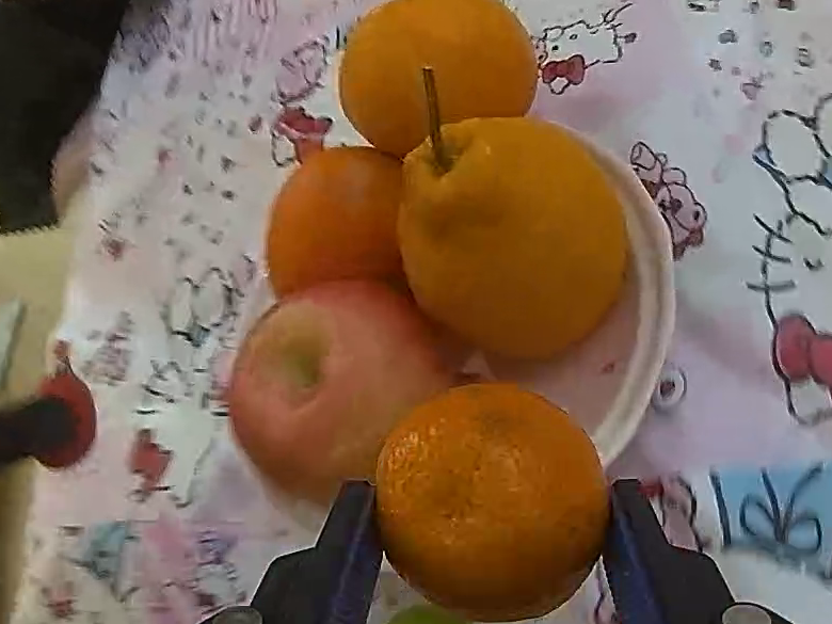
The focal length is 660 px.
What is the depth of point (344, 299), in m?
0.214
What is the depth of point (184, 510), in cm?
28.3
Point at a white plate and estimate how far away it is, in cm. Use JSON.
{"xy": [652, 306], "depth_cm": 22.3}
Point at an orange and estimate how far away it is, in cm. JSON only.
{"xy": [492, 498], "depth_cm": 10.1}
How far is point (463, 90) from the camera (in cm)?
23.4
